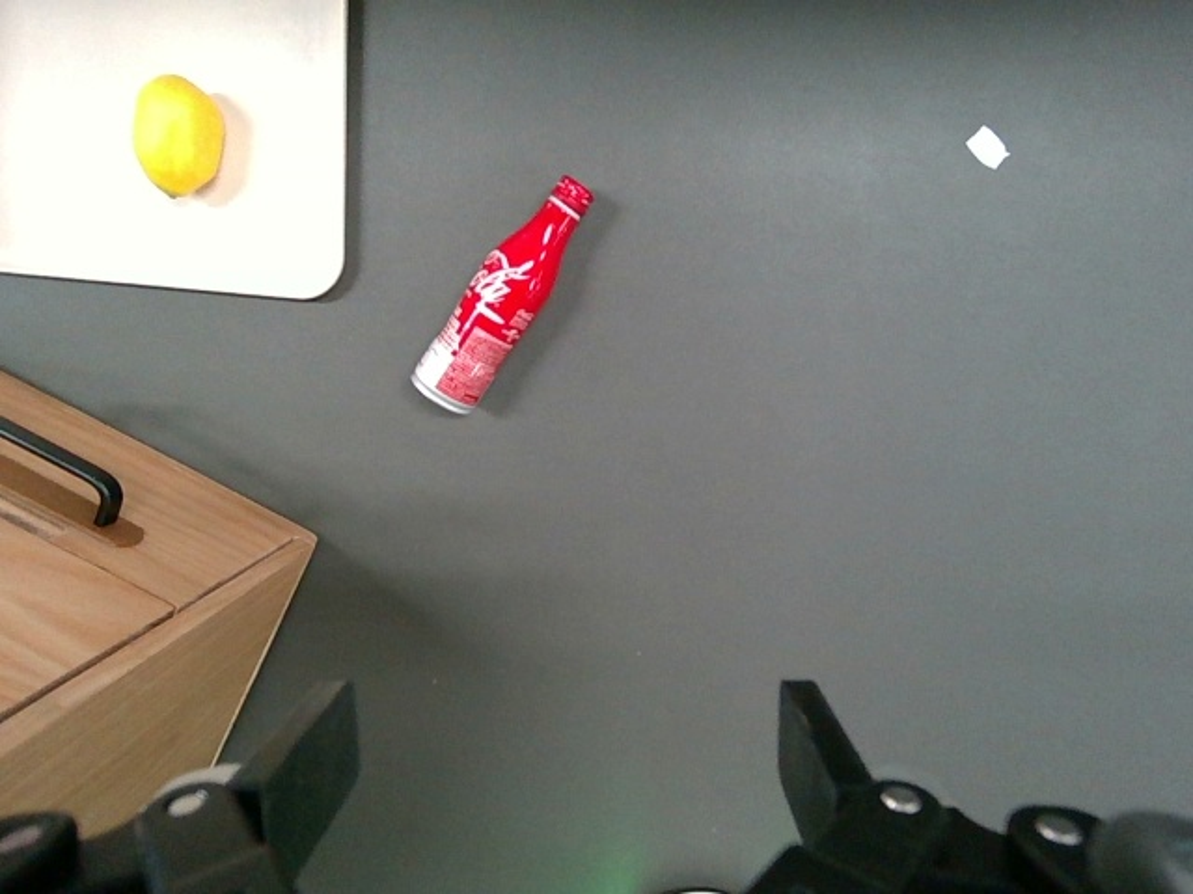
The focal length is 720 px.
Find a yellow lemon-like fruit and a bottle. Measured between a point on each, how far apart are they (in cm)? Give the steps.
Yellow lemon-like fruit: at (179, 120), depth ≈ 49.9 cm
Bottle: at (507, 293), depth ≈ 50.3 cm
Difference across the image ≈ 26.1 cm
Depth difference = 50.3 − 49.9 = 0.4 cm
Straight-line distance = √(difference across the image² + depth difference²) = √(26.1² + 0.4²) = 26.1 cm
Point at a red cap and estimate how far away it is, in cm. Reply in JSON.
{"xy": [578, 196], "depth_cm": 50.2}
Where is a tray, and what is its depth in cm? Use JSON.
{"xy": [84, 215], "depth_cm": 56.1}
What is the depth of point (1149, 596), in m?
0.572
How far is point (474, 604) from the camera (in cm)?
60.5
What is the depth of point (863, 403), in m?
0.554
